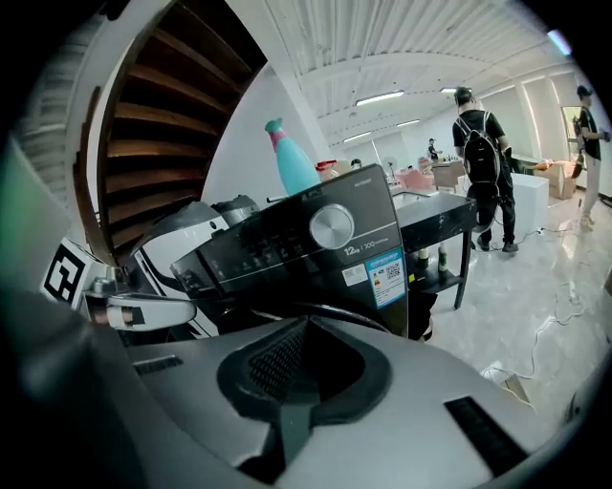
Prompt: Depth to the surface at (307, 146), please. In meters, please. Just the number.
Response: 1.406

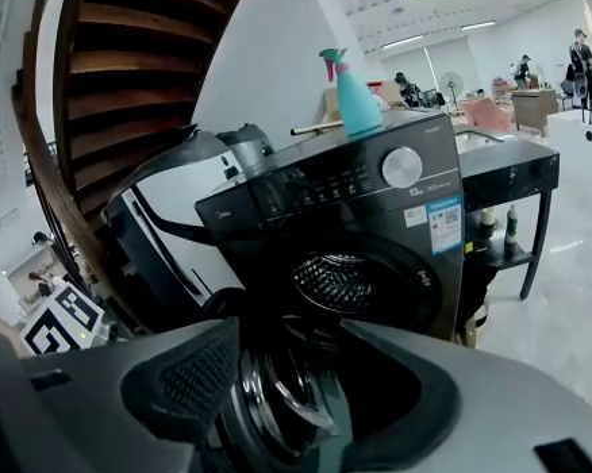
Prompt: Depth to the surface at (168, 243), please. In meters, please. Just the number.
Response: 0.764

